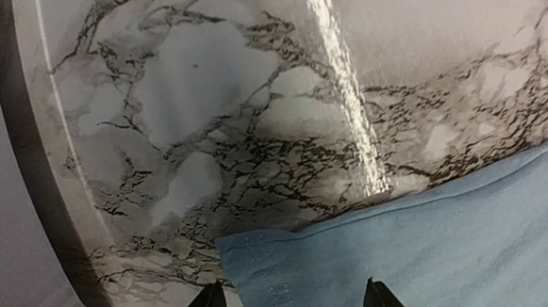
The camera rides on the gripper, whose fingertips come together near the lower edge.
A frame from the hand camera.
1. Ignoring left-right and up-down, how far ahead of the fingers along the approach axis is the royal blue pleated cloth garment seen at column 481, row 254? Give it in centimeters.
2.9 cm
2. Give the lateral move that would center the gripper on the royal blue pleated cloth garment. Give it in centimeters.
9.0 cm to the right
